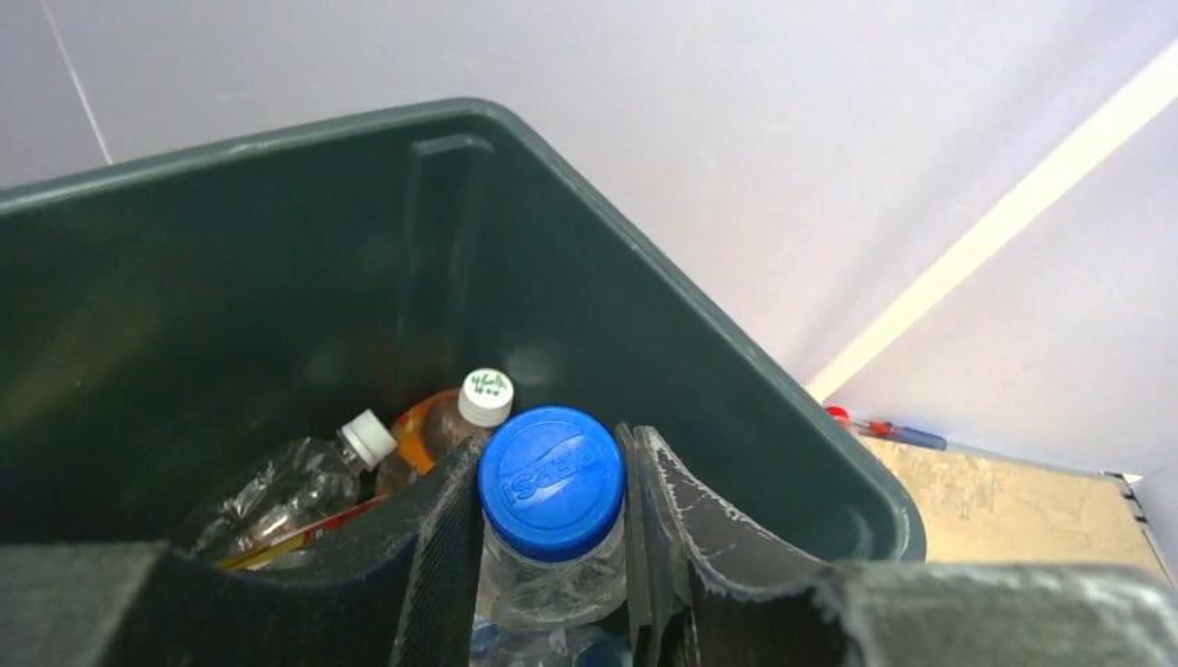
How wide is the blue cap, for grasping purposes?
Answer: 0.028 meters
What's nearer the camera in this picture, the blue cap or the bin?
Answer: the blue cap
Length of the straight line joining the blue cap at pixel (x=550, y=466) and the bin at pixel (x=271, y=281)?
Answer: 0.205 meters
